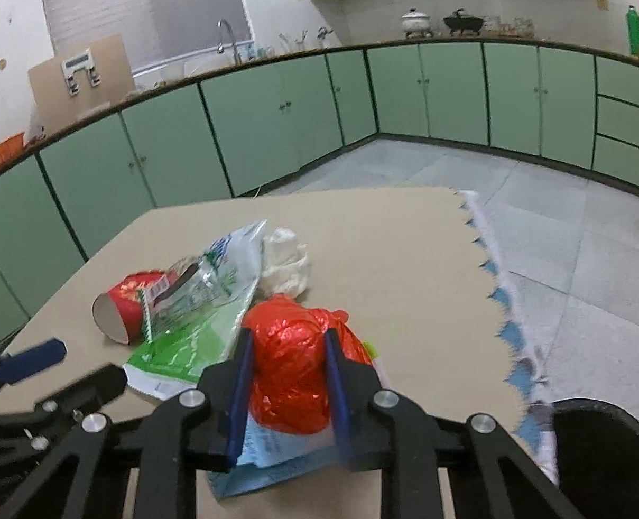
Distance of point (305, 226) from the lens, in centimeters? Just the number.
37.2
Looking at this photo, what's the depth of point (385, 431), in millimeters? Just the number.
72
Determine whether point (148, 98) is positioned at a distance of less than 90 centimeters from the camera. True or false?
False.
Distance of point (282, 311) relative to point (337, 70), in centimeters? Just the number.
225.8
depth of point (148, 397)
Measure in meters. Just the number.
0.203
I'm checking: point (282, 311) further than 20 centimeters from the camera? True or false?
False.
